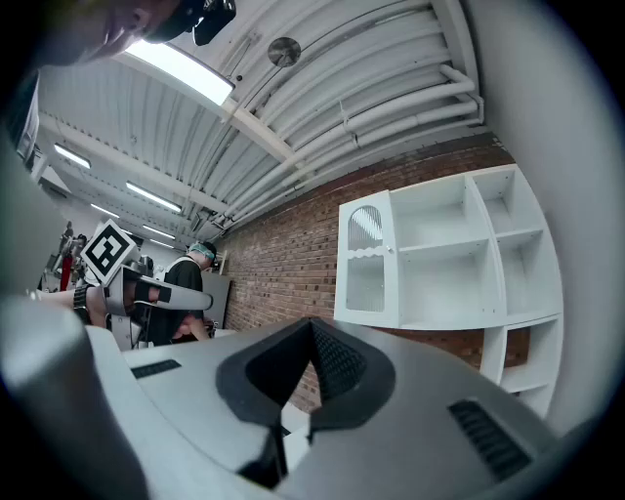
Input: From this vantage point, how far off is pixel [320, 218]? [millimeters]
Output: 1385 millimeters
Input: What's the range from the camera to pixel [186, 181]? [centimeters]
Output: 204.4 centimeters
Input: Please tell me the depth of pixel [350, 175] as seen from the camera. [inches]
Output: 52.1 inches
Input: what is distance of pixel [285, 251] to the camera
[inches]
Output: 61.6 inches
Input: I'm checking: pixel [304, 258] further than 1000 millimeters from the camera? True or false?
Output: True
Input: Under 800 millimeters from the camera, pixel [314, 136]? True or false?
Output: False
